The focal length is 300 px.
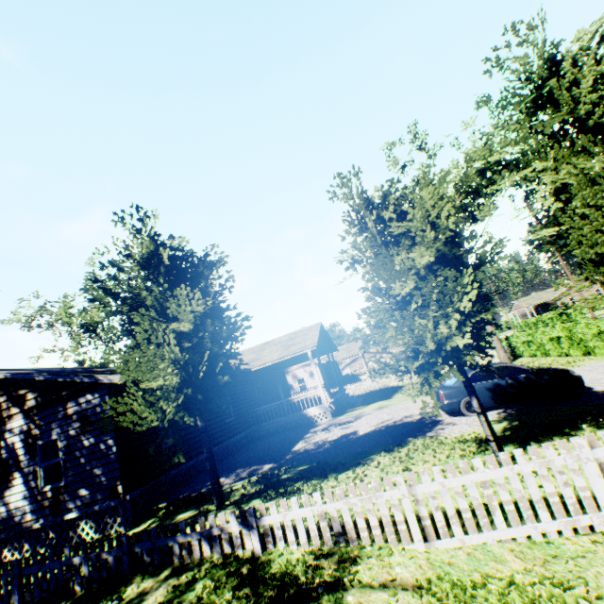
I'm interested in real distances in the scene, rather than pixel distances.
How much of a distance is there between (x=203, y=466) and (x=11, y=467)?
21.5 ft

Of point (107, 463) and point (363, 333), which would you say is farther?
point (107, 463)

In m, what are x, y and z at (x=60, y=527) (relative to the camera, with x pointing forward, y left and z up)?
(9.68, 7.73, -7.21)

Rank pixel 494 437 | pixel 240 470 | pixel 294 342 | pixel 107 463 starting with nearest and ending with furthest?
pixel 494 437, pixel 107 463, pixel 240 470, pixel 294 342

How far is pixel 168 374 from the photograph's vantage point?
6797 millimetres

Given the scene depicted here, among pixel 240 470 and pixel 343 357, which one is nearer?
pixel 240 470

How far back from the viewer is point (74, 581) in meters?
6.61

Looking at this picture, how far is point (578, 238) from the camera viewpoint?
5.68 m

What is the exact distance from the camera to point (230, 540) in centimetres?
572

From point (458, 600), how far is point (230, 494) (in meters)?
6.21

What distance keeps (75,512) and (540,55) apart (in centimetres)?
1754

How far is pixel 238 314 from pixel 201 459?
322 inches

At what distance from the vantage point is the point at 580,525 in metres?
4.34

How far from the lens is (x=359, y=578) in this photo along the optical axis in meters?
4.34

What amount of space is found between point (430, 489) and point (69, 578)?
727 cm

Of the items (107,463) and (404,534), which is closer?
(404,534)

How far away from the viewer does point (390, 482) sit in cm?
504

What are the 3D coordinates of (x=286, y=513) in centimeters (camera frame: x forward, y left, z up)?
(529, 27, -371)

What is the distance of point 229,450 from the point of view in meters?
15.8

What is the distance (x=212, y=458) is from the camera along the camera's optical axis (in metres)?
7.72

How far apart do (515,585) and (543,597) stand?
0.27 m

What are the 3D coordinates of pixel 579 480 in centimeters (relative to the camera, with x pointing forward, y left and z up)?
(447, -411, -265)

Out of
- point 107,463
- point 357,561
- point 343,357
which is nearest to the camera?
point 357,561
